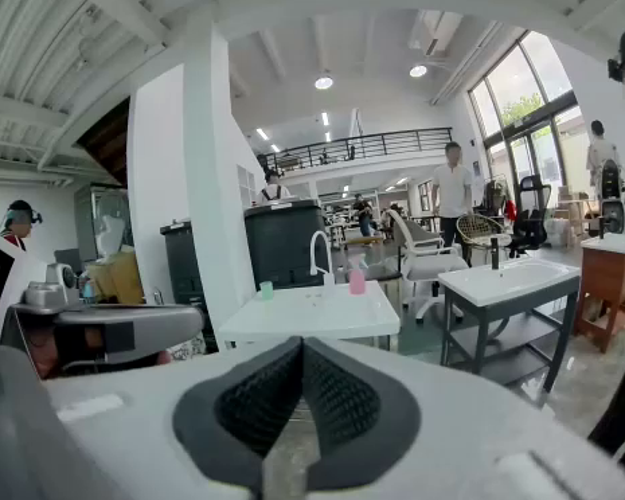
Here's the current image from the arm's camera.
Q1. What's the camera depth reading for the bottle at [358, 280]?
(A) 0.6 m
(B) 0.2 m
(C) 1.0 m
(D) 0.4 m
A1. C

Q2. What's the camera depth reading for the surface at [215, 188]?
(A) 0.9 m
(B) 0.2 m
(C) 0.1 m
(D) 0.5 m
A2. A

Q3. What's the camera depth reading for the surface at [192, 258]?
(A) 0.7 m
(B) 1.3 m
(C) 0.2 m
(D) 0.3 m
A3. B

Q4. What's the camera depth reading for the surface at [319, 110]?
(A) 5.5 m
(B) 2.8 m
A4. A

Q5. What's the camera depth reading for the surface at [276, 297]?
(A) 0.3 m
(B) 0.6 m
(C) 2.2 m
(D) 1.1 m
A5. D

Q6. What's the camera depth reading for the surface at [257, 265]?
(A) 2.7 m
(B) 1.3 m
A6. B

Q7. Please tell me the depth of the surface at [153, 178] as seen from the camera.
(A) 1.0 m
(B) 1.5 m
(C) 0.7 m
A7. B

